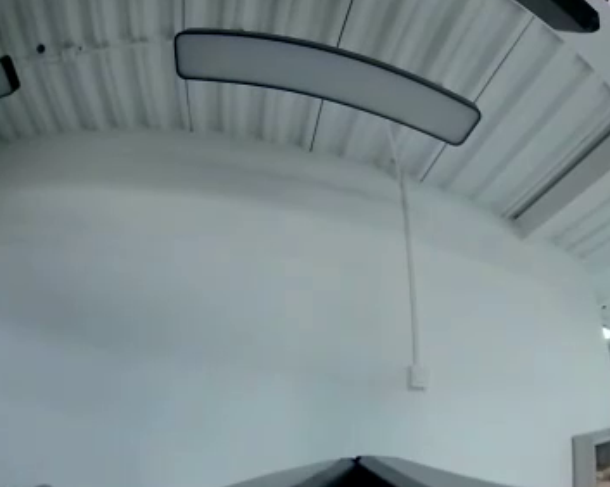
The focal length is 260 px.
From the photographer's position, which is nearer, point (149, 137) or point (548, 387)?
point (548, 387)

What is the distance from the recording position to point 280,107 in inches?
54.86

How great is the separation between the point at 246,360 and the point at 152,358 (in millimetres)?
324

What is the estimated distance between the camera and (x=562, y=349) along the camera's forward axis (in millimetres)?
1025

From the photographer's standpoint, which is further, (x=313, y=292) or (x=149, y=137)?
(x=149, y=137)

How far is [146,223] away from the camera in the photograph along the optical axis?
1.101 metres

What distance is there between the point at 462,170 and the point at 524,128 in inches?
16.82

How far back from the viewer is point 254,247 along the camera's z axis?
109.0cm

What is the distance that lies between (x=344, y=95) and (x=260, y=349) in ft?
3.138

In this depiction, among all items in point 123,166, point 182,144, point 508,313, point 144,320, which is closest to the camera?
point 144,320

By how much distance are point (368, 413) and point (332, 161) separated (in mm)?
1314

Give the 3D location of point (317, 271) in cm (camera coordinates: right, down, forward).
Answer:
(4.8, 11.4, 106.1)

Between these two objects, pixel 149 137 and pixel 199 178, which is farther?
pixel 149 137

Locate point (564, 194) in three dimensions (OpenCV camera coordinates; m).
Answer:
(1.528, -0.423, 1.180)

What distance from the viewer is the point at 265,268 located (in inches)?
40.88

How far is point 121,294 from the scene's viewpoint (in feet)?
2.945

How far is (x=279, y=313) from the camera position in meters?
0.930

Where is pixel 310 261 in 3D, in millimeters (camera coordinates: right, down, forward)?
(21, 73, 1087)

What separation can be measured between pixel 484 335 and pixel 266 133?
157.9cm

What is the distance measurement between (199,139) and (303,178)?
0.651 metres

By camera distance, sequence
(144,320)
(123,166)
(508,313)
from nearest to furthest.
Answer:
1. (144,320)
2. (508,313)
3. (123,166)

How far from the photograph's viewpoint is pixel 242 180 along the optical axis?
1.323 m

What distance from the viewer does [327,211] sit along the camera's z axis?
1.277m
